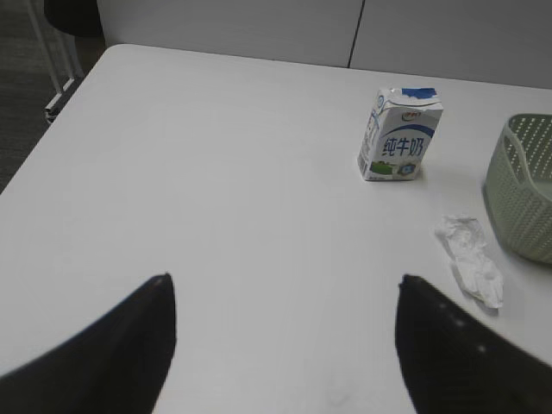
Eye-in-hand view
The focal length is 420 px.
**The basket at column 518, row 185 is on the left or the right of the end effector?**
Should be right.

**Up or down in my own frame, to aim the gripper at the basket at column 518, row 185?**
Go down.

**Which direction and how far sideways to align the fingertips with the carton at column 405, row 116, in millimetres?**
Should be 132mm to the right.

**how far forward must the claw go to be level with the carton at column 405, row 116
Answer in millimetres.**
356mm from the fingertips.

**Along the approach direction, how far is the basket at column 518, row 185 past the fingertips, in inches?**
About 11.6in, forward only.

